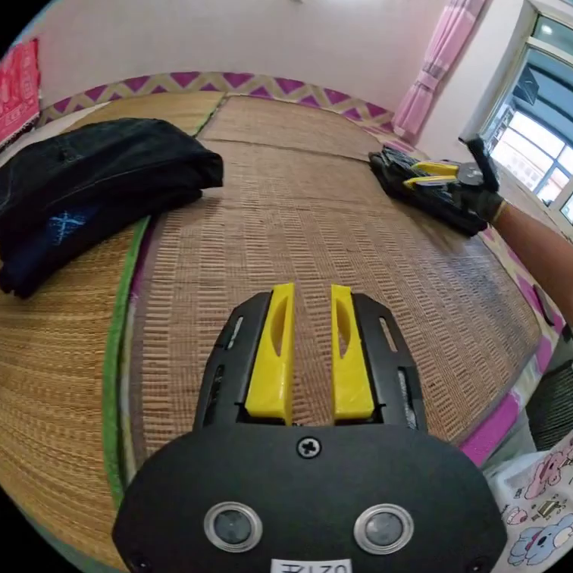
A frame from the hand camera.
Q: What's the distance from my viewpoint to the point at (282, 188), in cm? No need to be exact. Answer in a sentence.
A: I'd estimate 40 centimeters.
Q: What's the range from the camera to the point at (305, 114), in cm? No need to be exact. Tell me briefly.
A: Close to 97 centimeters.
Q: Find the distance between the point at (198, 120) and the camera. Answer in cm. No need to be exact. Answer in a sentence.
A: I'd estimate 63 centimeters.
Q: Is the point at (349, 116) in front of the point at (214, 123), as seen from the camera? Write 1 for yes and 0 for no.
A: 0
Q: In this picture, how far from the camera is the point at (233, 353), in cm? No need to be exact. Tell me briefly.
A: About 8 centimeters.
